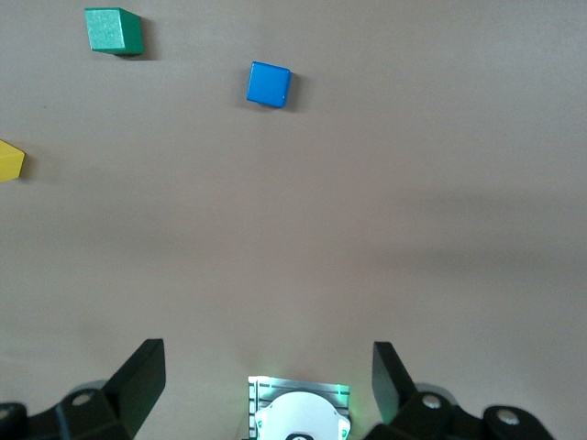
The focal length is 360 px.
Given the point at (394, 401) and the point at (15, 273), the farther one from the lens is the point at (15, 273).
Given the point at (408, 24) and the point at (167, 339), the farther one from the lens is the point at (167, 339).
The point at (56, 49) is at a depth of 52.3 cm.
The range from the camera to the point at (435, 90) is 49.5 cm.
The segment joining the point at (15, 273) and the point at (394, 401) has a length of 78.5 cm.
